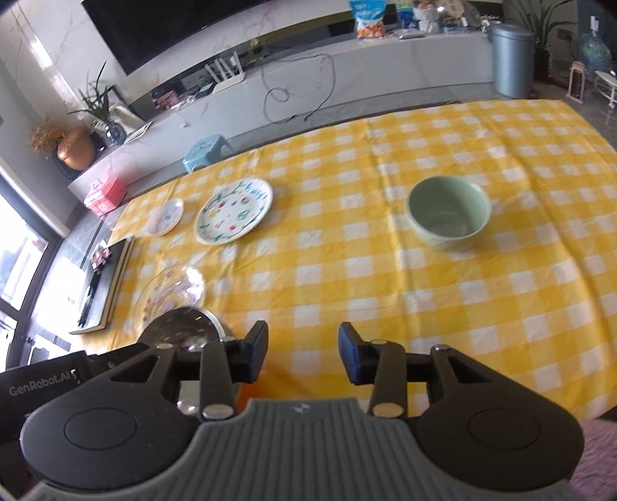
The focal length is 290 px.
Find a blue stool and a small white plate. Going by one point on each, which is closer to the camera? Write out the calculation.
Blue stool: at (204, 153), depth ≈ 125.9 cm
Small white plate: at (236, 209), depth ≈ 46.9 cm
Comparison: 46.9 < 125.9
Closer: small white plate
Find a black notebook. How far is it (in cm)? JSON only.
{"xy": [103, 300], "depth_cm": 43.8}
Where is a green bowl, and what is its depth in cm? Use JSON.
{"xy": [448, 211], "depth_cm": 32.0}
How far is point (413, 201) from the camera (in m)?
0.31
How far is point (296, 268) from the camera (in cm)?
36.7
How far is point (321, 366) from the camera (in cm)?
28.4
